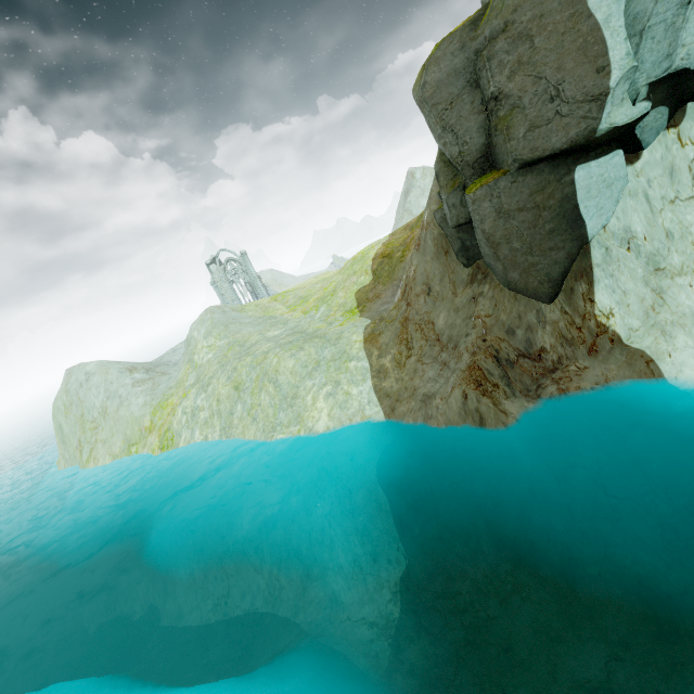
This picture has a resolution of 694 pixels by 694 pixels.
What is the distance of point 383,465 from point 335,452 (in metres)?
2.66

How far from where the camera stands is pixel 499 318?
1460 centimetres

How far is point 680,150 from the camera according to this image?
11.5 m

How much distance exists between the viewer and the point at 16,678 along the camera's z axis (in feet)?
73.3

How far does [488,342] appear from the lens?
561 inches

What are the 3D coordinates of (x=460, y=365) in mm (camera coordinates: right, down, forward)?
(4814, 806, 14742)

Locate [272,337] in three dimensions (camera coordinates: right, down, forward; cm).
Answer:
(-614, -76, 2869)

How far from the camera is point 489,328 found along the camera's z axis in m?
14.7

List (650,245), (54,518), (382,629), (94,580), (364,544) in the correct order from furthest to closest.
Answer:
(54,518)
(94,580)
(364,544)
(382,629)
(650,245)

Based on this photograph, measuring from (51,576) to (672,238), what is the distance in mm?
44100

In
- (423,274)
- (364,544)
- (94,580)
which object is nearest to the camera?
(364,544)

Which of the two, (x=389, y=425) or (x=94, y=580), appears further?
(x=94, y=580)

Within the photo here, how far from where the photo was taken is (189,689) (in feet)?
35.0

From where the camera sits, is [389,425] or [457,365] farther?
[389,425]

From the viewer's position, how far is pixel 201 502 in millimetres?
21672

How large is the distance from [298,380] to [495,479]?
12.5 meters

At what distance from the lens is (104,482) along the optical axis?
29.4 meters

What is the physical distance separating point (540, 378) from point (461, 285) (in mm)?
5704

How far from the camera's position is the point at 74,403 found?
35.1 meters

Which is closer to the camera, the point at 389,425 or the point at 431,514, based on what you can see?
the point at 431,514

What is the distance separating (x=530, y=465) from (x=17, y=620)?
38294 mm

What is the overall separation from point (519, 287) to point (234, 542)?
757 inches

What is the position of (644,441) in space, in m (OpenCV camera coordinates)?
(9.58, 3.05, 11.16)
